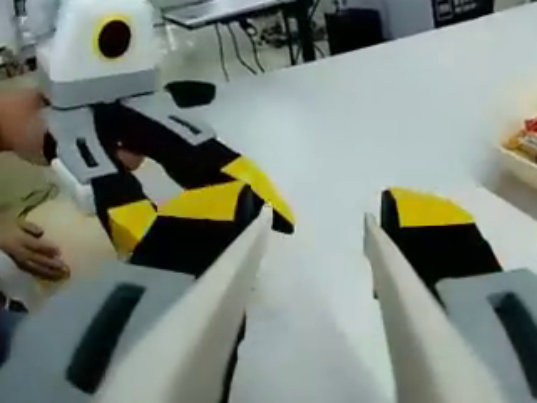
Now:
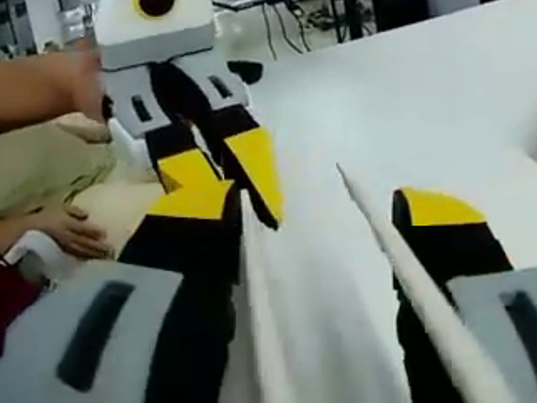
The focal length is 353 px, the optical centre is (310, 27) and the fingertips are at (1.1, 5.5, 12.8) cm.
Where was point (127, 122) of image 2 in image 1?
[73, 165]
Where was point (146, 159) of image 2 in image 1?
[91, 205]
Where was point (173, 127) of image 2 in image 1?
[119, 176]
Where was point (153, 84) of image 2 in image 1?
[97, 129]
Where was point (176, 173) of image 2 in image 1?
[124, 220]
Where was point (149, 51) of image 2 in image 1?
[103, 90]
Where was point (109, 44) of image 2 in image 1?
[61, 81]
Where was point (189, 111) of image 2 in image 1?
[152, 148]
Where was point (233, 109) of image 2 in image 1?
[209, 143]
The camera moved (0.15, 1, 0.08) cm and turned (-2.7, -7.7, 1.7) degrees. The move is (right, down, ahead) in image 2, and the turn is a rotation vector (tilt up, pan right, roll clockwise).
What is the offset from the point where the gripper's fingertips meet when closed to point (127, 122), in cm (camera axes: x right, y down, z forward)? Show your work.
In image 1: (73, 165)
Lens distortion: too large to triangulate
Depth by eye ≈ 15.5 cm
Right of the camera ≈ -9.1 cm
Down from the camera ≈ 4.8 cm
Offset = (right, down, depth) - fingertips = (-9.1, 4.8, 15.5) - (1.1, 5.5, 12.8) = (-10.2, -0.7, 2.7) cm
Between the fingers? no
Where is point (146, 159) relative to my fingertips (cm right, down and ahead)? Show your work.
In image 1: (91, 205)
Lens distortion: too large to triangulate
Depth by eye ≈ 14.8 cm
Right of the camera ≈ -7.9 cm
Down from the camera ≈ 6.4 cm
Offset = (right, down, depth) - fingertips = (-7.9, 6.4, 14.8) - (1.1, 5.5, 12.8) = (-9.0, 0.9, 2.0) cm
Between the fingers? no
